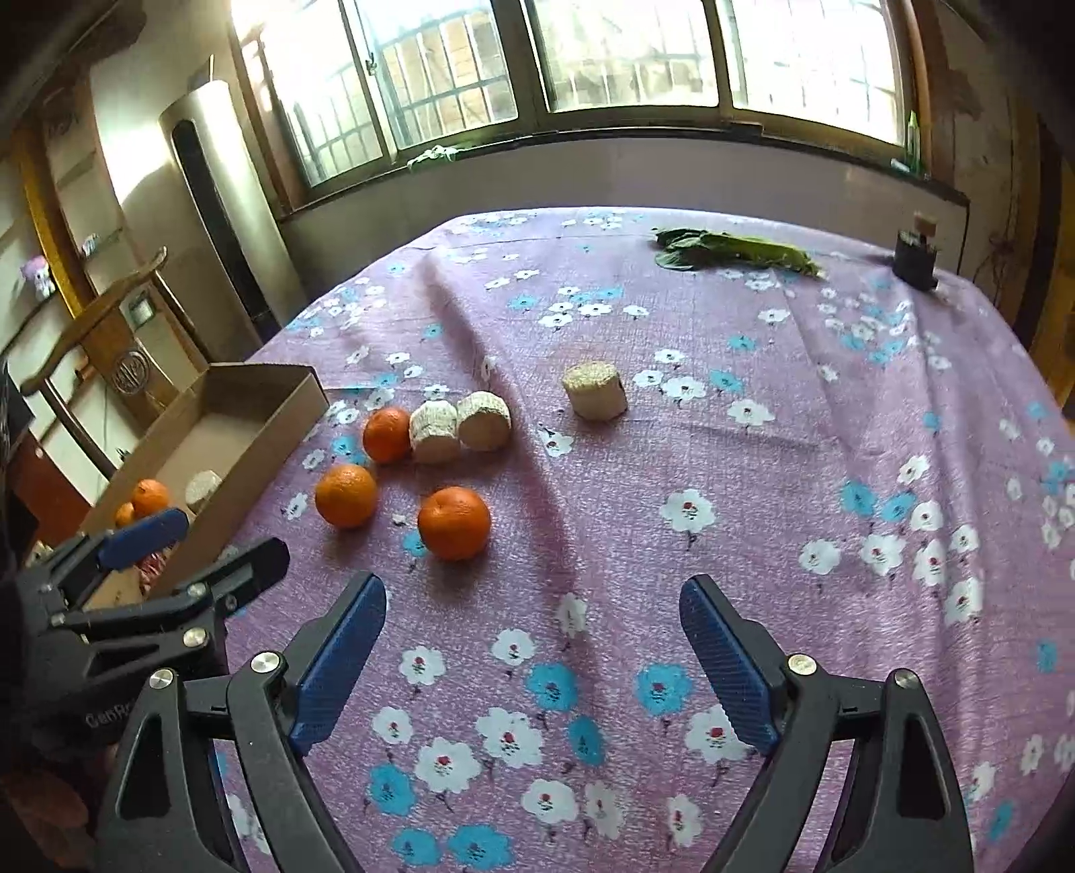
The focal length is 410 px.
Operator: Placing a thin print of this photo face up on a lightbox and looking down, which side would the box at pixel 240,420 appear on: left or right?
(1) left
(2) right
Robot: (1) left
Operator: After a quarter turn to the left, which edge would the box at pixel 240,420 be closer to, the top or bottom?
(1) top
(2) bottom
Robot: (2) bottom
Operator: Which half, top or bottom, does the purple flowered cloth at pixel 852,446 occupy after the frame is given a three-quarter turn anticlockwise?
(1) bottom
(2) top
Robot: (1) bottom
